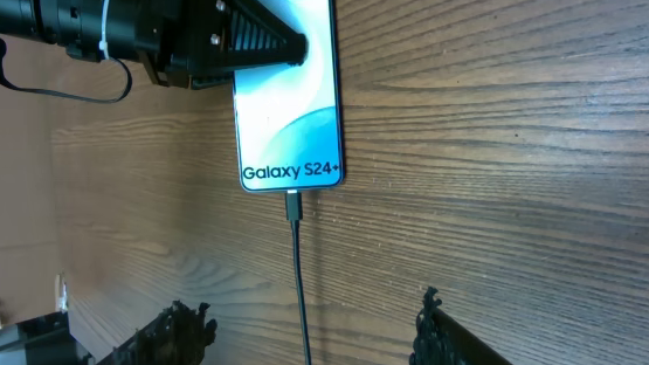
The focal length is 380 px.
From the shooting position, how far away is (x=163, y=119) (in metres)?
0.439

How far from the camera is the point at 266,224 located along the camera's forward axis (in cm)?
33.9

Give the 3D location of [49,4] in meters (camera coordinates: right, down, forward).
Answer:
(-0.156, -0.102, 0.210)

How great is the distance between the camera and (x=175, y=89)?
0.416 meters

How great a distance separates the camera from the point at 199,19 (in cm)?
23.3

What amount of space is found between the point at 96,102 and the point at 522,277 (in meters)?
0.584

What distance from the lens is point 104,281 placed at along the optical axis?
610mm

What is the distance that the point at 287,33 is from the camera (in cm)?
25.7

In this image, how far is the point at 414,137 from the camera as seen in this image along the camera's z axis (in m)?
0.242

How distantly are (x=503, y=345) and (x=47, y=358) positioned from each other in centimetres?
342.2

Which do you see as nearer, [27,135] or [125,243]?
[125,243]

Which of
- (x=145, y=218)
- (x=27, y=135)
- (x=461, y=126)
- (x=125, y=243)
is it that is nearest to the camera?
(x=461, y=126)

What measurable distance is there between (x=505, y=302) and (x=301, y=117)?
177 mm

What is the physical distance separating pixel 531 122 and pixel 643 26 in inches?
2.26

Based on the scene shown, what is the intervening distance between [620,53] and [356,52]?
0.146 m

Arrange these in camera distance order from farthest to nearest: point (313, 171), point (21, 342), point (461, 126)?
point (21, 342)
point (313, 171)
point (461, 126)

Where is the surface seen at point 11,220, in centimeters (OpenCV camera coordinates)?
(-58.7, 7.1, 68.5)

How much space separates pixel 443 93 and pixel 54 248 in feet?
2.699

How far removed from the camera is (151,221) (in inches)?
18.98

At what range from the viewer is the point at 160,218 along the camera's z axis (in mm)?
465

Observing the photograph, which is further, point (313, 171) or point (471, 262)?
point (313, 171)

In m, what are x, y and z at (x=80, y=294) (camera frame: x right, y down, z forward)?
(-0.465, 0.212, 0.700)

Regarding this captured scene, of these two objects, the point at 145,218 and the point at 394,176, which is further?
the point at 145,218
